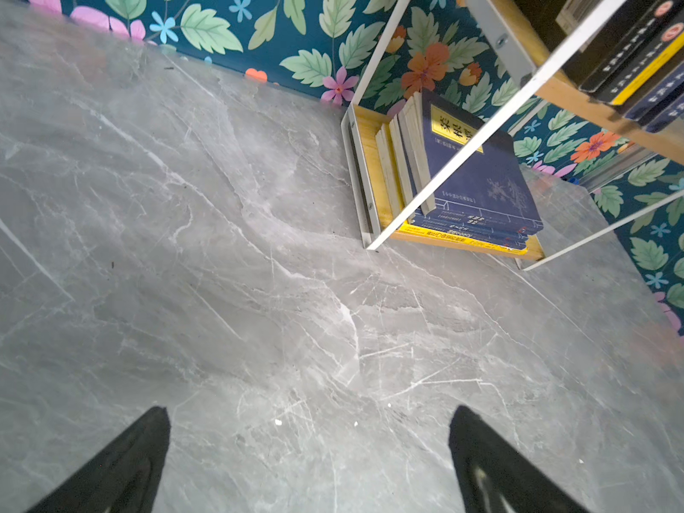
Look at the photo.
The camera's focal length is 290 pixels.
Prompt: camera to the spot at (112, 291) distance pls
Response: 0.205 m.

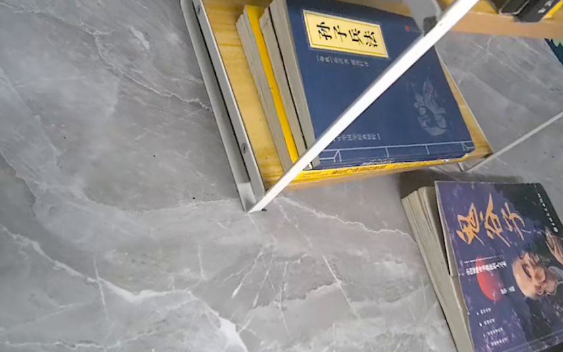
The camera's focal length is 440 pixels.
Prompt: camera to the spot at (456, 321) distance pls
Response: 0.394 m.

